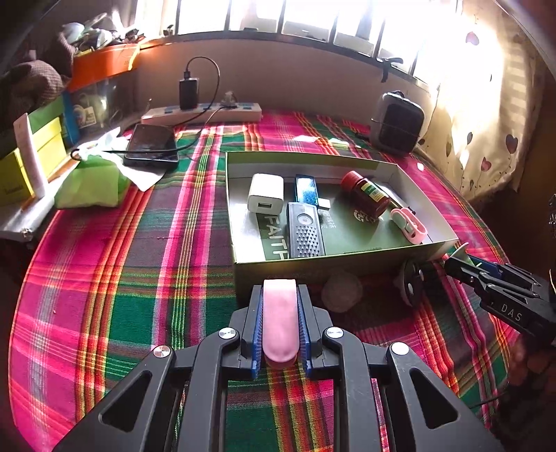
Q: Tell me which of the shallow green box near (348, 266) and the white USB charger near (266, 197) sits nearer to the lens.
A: When the shallow green box near (348, 266) and the white USB charger near (266, 197) are compared by distance to the camera, the closer is the shallow green box.
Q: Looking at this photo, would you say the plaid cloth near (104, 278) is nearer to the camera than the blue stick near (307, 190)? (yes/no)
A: yes
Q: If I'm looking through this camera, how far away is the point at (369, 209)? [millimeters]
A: The point at (369, 209) sits 215 millimeters from the camera.
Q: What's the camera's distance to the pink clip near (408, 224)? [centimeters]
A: The z-distance from the camera to the pink clip near (408, 224) is 21.0 centimeters.
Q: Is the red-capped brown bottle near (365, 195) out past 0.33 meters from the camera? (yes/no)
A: no
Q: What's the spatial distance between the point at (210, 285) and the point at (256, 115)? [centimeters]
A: Measured in 3D, the distance from the point at (210, 285) to the point at (256, 115) is 36.8 centimeters.
